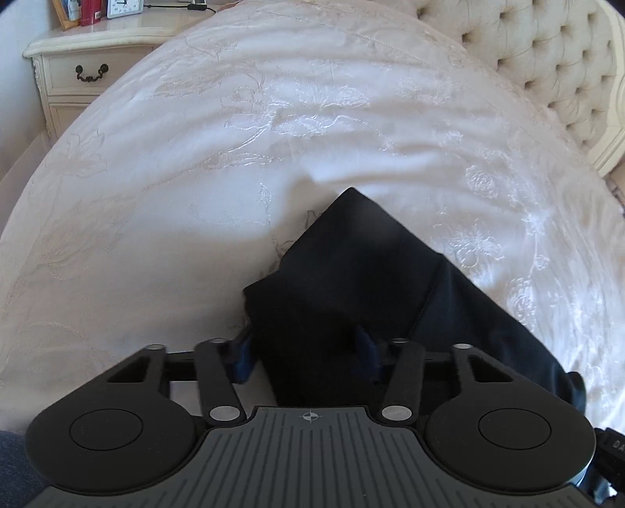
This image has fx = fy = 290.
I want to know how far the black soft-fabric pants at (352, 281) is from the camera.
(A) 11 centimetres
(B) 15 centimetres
(B)
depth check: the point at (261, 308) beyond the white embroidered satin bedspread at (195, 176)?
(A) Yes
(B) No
(B)
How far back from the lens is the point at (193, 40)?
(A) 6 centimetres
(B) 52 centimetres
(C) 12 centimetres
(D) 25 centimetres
(D)
